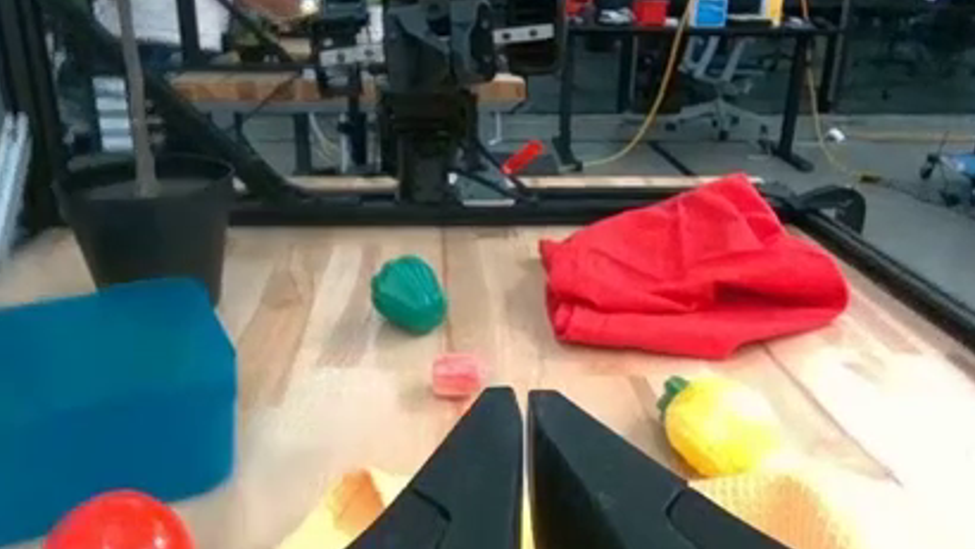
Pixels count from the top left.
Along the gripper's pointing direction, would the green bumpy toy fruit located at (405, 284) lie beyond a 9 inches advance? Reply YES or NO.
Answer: YES.
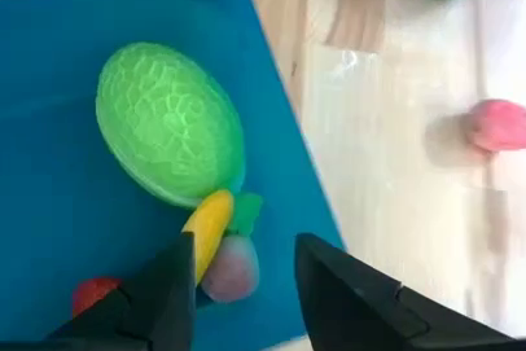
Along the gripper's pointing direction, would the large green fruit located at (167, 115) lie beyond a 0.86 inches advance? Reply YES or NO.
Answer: YES.
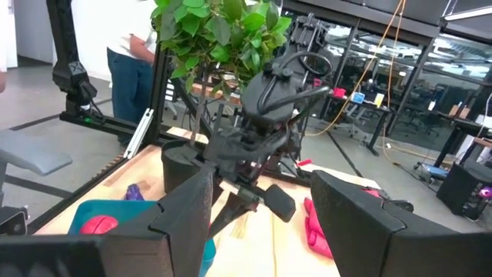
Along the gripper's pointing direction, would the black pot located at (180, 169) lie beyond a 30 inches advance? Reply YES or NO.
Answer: NO.
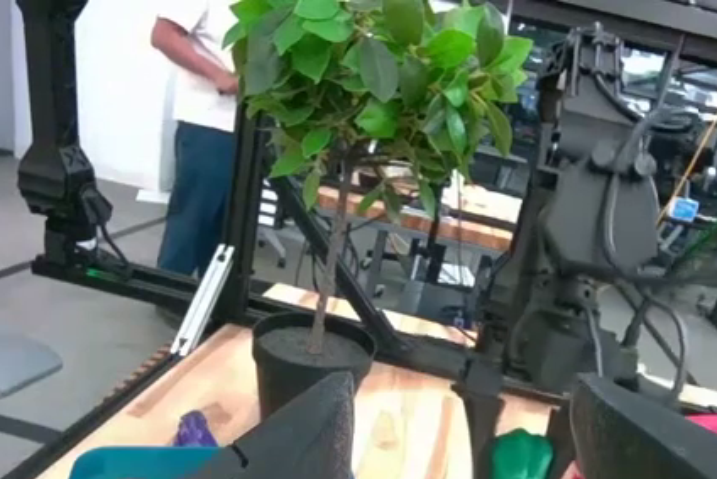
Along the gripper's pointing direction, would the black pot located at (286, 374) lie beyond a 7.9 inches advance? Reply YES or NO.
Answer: YES.
